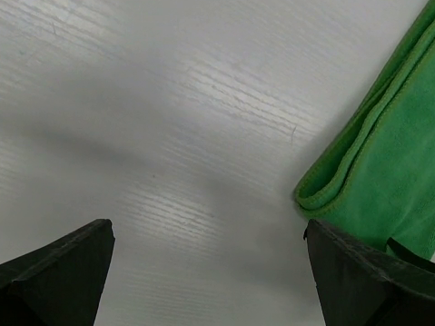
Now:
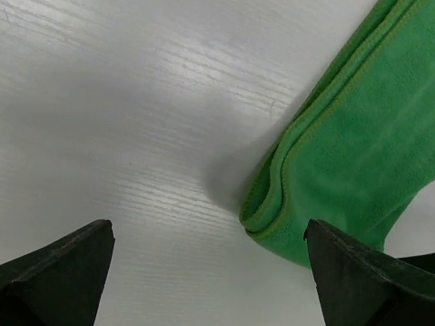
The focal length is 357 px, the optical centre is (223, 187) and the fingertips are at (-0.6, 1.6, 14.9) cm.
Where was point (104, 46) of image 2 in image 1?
[140, 63]
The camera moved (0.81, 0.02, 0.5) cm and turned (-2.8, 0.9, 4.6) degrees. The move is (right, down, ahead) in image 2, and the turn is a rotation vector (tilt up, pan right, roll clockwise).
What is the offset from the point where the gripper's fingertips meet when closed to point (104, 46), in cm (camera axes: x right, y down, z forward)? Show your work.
Match in image 1: (140, 63)
Lens distortion: small
Without the rotation = (140, 63) rotated by (2.8, -0.9, -4.6) degrees = (122, 50)
Shift in x = 122 - 104 = 18 px
Pixels from centre = 122 - 223 = -101 px
Depth = (focal length * move right - pixels from centre * move ahead) / shift = (357 * 0.81 - (-101) * 0.5) / 18 = (289.17 - (-50.5)) / 18 = 339.67 / 18 = 18.9 cm
Right of the camera = (x - centre x) * depth / focal length = (104 - 223) * 18.9 / 357 = -6.3 cm
Down from the camera = (y - centre y) * depth / focal length = (46 - 187) * 18.9 / 357 = -7.5 cm
Offset = (right, down, depth) - fingertips = (-6.3, -7.5, 18.9) - (-0.6, 1.6, 14.9) = (-5.7, -9.1, 4.0) cm
If I closed now, would that point be between the fingertips? no
